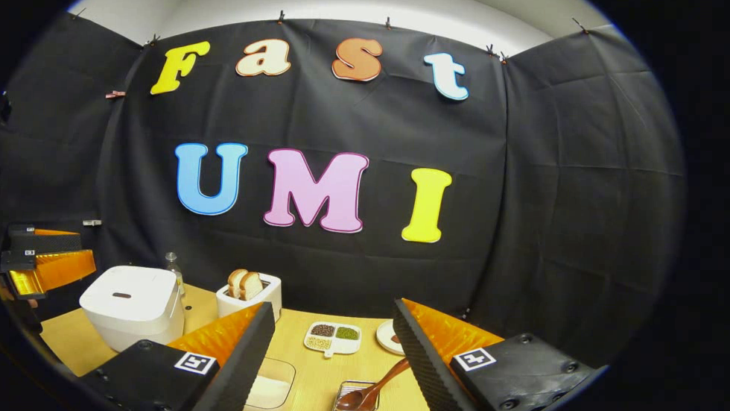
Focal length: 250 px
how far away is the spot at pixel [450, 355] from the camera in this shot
Approx. 0.076 m.

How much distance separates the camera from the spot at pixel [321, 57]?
Approx. 0.780 m.

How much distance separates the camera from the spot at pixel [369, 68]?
Approx. 0.822 m.

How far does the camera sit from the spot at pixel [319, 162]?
Approx. 0.812 m.

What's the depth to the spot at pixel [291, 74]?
Approx. 0.777 m.

